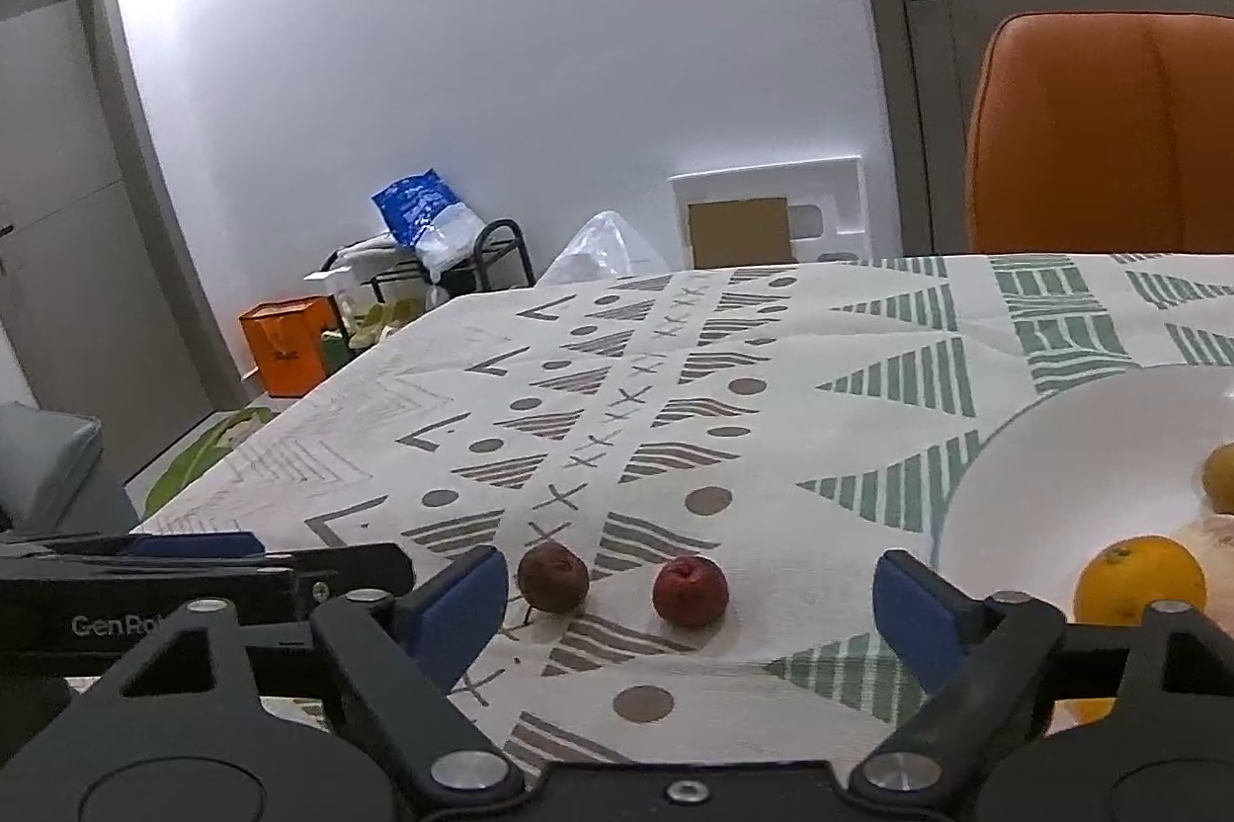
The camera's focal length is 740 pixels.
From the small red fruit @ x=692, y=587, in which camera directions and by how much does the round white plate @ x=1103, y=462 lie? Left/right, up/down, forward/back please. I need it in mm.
Right by 146 mm / up by 38 mm / back by 4 mm.
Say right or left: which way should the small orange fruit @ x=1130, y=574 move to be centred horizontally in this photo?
Left.
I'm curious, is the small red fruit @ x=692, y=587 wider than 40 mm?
No.
